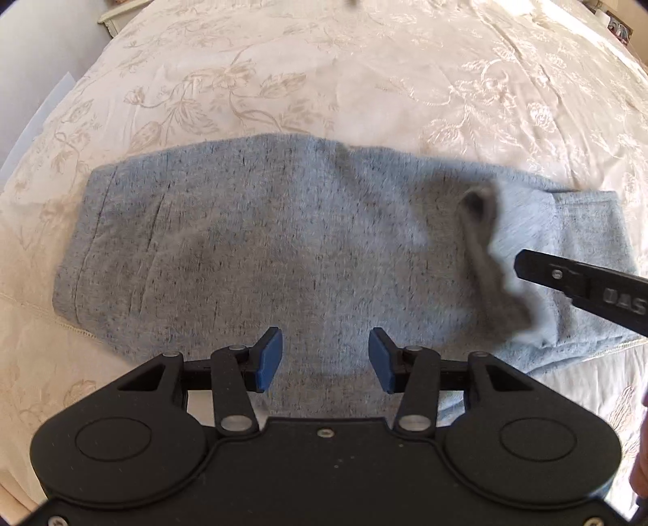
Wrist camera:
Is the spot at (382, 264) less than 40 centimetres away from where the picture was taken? Yes.
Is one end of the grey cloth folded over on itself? Yes, the right end is.
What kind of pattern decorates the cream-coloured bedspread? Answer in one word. Floral
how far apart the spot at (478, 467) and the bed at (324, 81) 37.2 centimetres.
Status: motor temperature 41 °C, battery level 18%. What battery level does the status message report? The battery level is 18%.
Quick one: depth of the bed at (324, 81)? 31.0 centimetres.
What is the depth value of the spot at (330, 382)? 19.3 centimetres.
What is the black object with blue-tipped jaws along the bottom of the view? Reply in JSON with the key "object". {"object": "gripper"}
